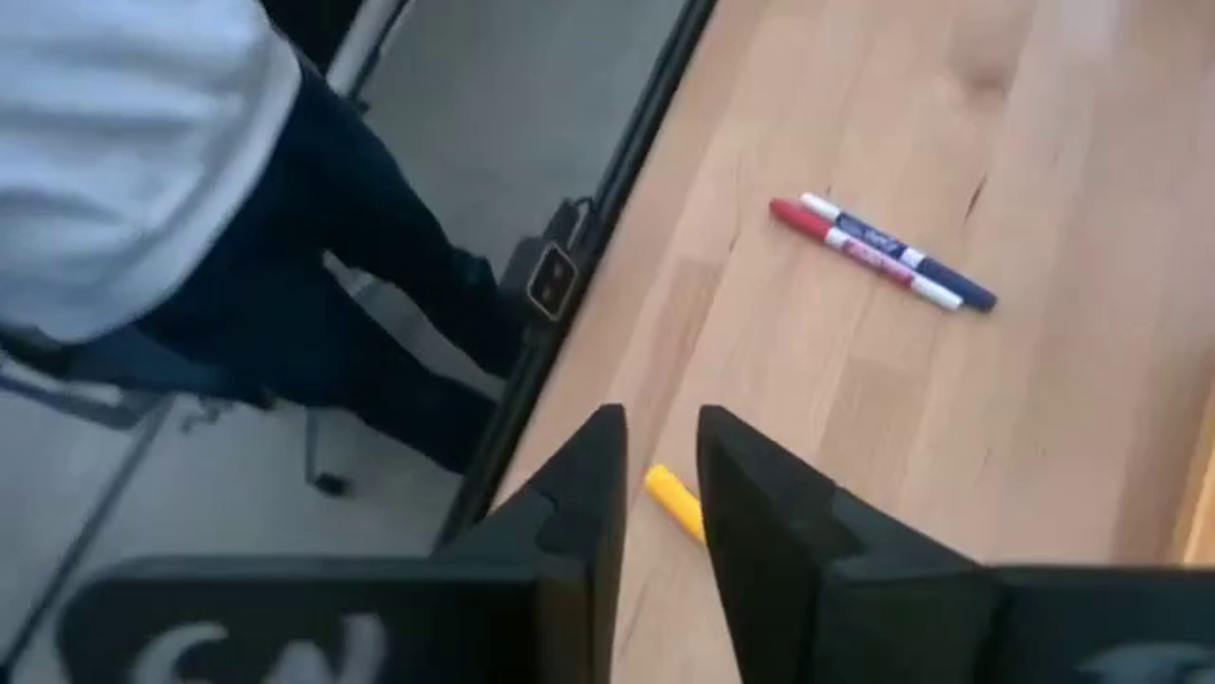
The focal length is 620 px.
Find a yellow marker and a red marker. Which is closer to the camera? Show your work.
Yellow marker: at (665, 485), depth ≈ 35.9 cm
Red marker: at (800, 217), depth ≈ 41.2 cm
Compare the depths: 35.9 < 41.2
Closer: yellow marker
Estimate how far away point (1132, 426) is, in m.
0.308
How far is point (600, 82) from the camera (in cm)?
163.3
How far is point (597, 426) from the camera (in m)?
0.094
